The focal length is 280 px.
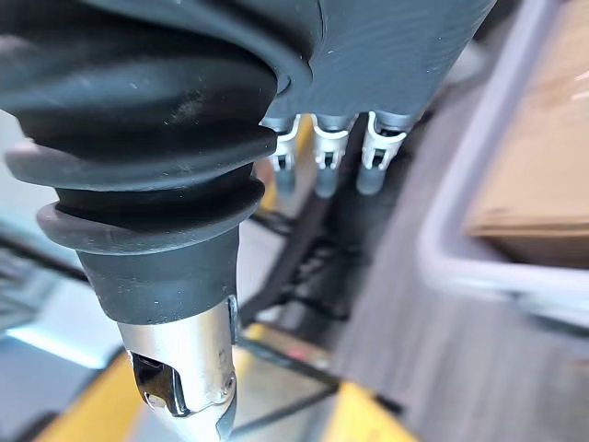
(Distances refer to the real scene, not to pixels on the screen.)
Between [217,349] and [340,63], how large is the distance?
3.53 inches

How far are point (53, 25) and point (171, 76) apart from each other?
0.046 feet

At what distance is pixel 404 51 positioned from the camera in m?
0.07

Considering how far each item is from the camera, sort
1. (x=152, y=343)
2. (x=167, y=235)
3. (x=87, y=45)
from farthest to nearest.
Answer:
(x=152, y=343)
(x=167, y=235)
(x=87, y=45)

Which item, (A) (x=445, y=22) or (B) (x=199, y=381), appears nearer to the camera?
(A) (x=445, y=22)

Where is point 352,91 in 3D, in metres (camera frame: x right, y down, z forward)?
(0.020, -0.043, 0.086)

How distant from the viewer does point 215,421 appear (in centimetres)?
9.9

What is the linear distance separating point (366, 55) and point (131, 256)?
7.4cm

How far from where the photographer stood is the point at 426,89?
88mm

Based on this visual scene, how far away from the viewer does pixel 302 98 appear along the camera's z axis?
86 mm

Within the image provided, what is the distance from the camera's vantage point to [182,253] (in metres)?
0.06

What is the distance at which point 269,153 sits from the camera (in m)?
0.06

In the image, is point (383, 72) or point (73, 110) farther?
point (383, 72)

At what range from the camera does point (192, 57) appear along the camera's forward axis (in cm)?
4.2

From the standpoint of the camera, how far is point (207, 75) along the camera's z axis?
45mm

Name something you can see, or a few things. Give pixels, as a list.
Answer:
- floor [415,350]

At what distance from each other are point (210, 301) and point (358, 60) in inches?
2.96

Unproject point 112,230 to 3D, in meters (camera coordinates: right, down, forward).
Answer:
(-0.033, 0.000, 0.053)
